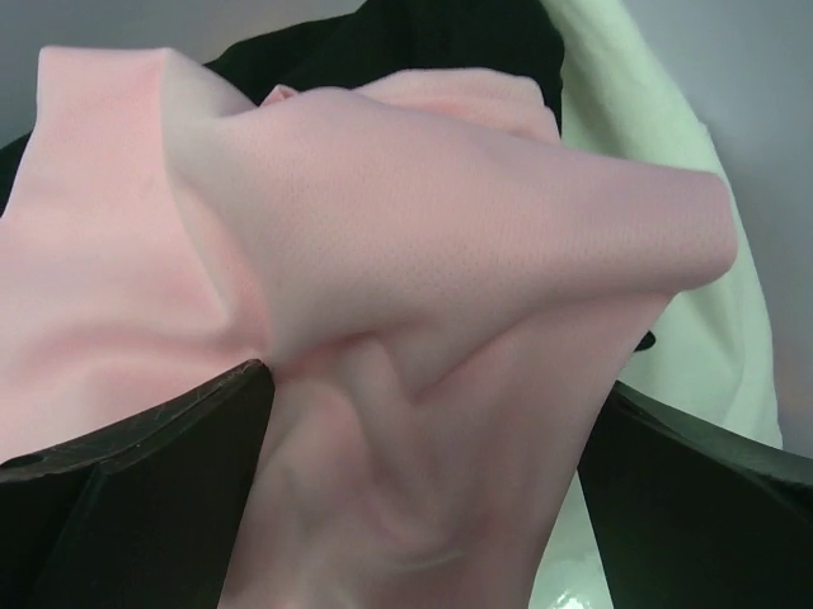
What's the horizontal offset of the pink cloth at (445, 278) from the tool tip in this view?
Answer:
0.007m right.
I'd like the distance from the camera to the pink cloth at (445, 278).
[a] 0.044m
[b] 0.093m
Answer:
b
